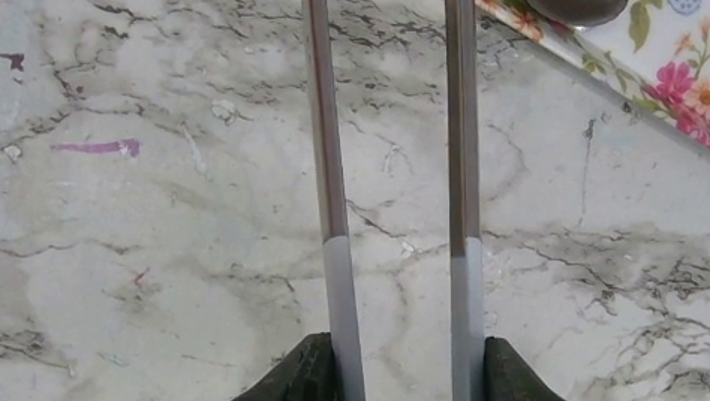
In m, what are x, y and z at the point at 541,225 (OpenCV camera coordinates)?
(0.074, 0.010, 0.250)

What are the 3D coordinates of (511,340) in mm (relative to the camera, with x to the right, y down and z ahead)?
(66, 59, 265)

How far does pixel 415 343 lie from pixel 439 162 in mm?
76

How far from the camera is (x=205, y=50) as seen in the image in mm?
220

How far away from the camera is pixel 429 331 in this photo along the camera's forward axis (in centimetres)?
25.9

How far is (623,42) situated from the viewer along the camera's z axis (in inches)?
9.04

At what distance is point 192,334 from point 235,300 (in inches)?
0.84

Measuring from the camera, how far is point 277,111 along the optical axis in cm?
22.8

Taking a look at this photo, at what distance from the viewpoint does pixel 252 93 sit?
0.740ft

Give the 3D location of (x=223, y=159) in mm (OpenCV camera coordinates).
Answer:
(-44, -13, 231)

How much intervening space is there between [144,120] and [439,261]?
0.115 m

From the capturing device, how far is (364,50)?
0.737 feet

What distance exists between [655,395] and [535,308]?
0.270 ft

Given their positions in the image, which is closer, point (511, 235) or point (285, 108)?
point (285, 108)

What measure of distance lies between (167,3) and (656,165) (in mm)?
185

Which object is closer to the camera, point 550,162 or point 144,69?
point 144,69

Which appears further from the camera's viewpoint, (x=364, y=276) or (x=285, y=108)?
(x=364, y=276)

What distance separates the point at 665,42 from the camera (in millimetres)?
231

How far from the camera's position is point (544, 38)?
0.695ft

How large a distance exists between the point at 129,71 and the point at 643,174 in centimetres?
18.9

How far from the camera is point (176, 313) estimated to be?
0.807ft
